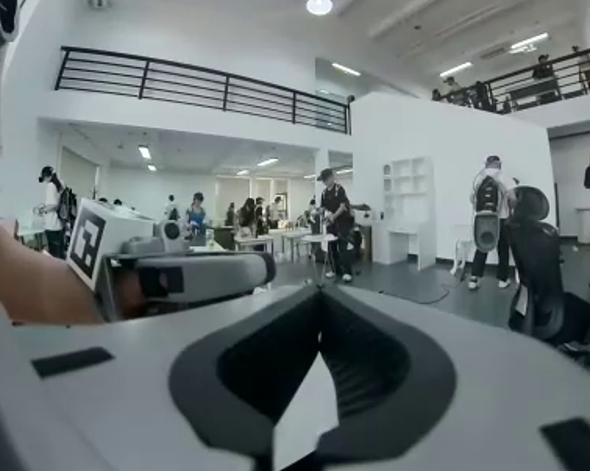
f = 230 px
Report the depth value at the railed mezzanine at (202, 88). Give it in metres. About 3.77 m
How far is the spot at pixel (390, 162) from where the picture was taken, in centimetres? About 429 cm
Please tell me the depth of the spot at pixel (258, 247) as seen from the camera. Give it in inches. About 195 in
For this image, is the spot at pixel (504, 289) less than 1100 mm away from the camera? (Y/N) N
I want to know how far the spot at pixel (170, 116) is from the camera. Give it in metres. About 3.59 m
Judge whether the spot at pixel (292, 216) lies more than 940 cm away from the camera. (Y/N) N
